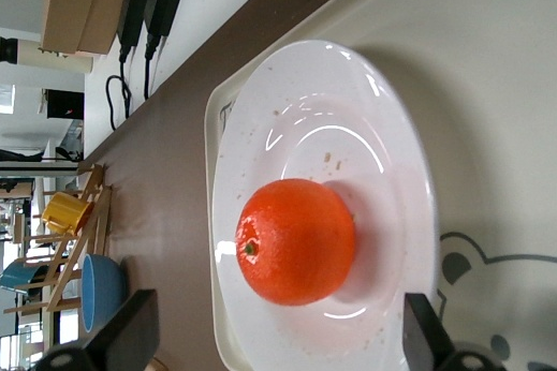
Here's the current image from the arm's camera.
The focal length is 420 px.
(1) Before grasping the plate at x=317, y=116, should you move the gripper right? Reply YES or NO.
Solution: YES.
(2) In the gripper's frame, what's the up/down move from the current aim to the orange at x=295, y=226?
Solution: 1.4 cm up.
(3) Depth of the plate at x=317, y=116 from the viewer?
Solution: 26.8 cm.
(4) How far laterally do the gripper fingers have to travel to be aligned with the orange at x=295, y=226?
Solution: 0.3 cm to the right.
(5) Robot self-check: advance 2.8 cm in gripper direction; still short of the orange at x=295, y=226? Reply YES or NO.
Solution: YES.
